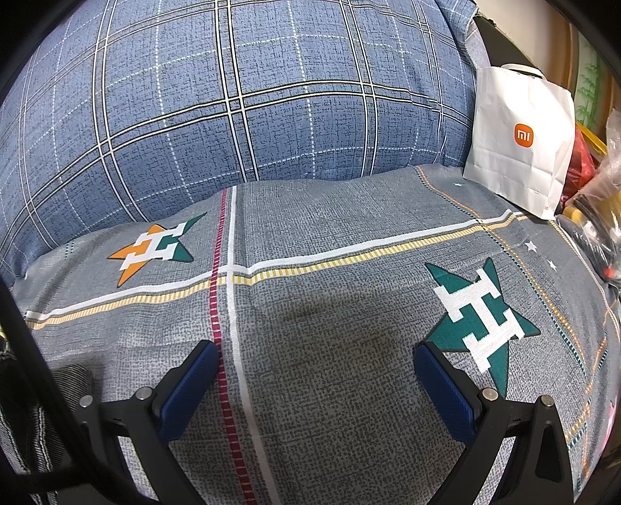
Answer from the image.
Assess if the spot at pixel (477,186) is at a larger distance from the camera than the spot at pixel (362,272). Yes or no?
yes
Identify whichever of the spot at pixel (466,254) and the spot at pixel (205,400) lies farther from the camera.
Comparing the spot at pixel (205,400) and the spot at pixel (466,254), the more distant object is the spot at pixel (466,254).
how far away is the spot at pixel (143,376) from the camera in this shot
(in centimeters)
The camera sees the spot at pixel (143,376) at a depth of 9.6cm.
Which sits in front relative to the camera, the spot at pixel (457,270) or the spot at pixel (239,365)?
Of the spot at pixel (457,270) and the spot at pixel (239,365), the camera is closer to the spot at pixel (239,365).
Now find how far the spot at pixel (362,272) is from the spot at pixel (205,400). (in centimeters)
A straight line from the spot at pixel (205,400) to the spot at pixel (362,272) would be 11.8cm long.
